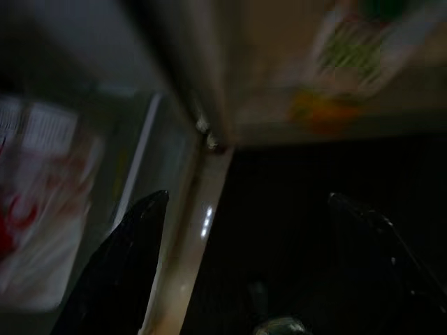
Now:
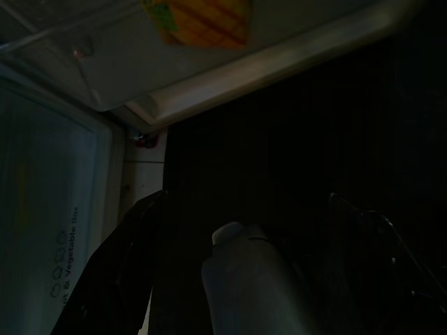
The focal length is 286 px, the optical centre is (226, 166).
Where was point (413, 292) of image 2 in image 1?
on the gripper
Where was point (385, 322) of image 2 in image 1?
on the gripper
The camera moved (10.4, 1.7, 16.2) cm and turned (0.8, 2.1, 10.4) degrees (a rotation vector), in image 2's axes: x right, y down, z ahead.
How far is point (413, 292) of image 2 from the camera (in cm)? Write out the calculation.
Match in image 1: it moves with the camera, so can't triangulate
Depth ~ 6.5 cm
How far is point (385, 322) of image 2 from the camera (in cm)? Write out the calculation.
Match in image 1: it moves with the camera, so can't triangulate
Depth ~ 7.3 cm
